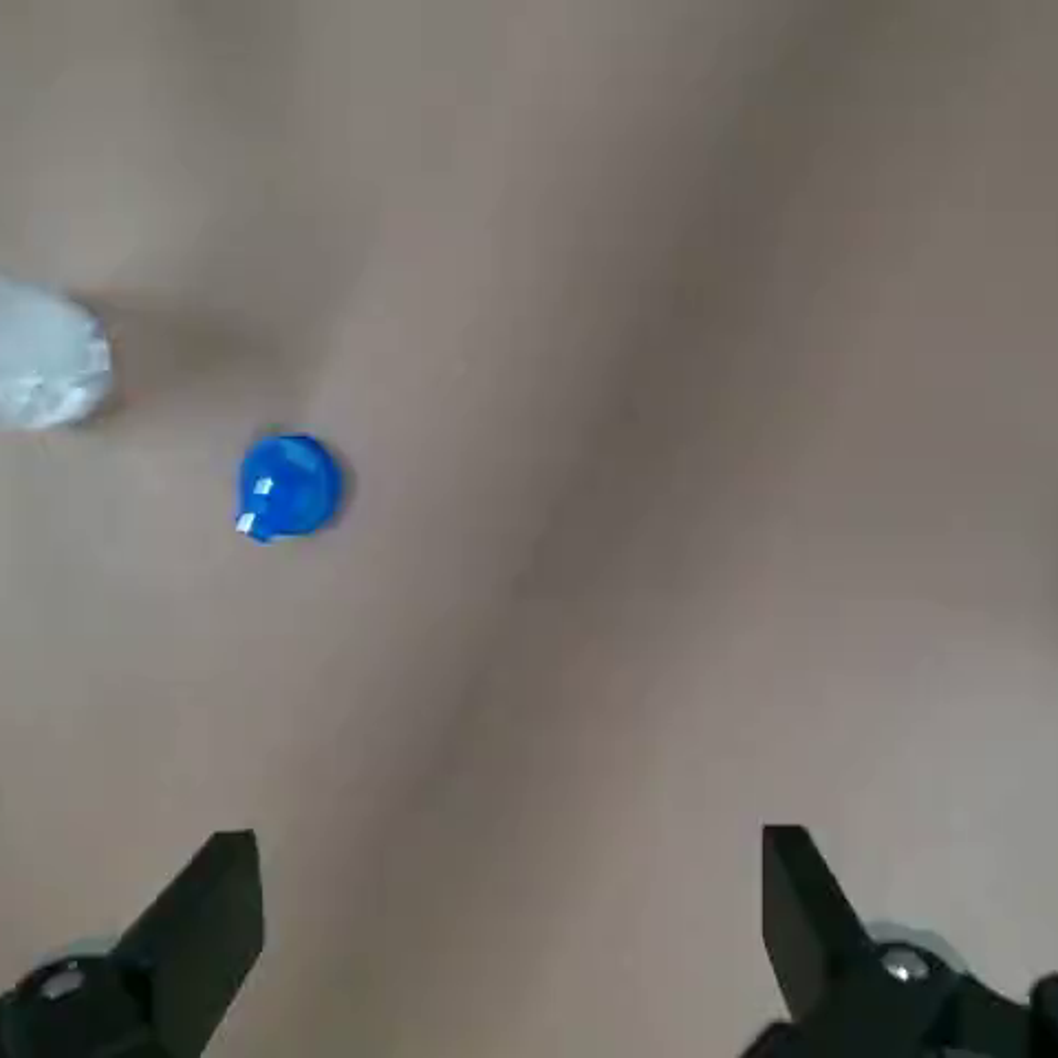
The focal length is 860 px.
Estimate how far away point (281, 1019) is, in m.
0.583
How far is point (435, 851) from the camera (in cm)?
54.9
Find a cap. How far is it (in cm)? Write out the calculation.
Pixel: (285, 486)
Edge pixels: (236, 489), (344, 489)
Span in the image = 344 - 236 = 108 px
True span: about 6.4 cm
Distance from the camera = focal length * true span / span in the image = 860 * 6.4 / 108 = 51.0 cm
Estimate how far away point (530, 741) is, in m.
0.530
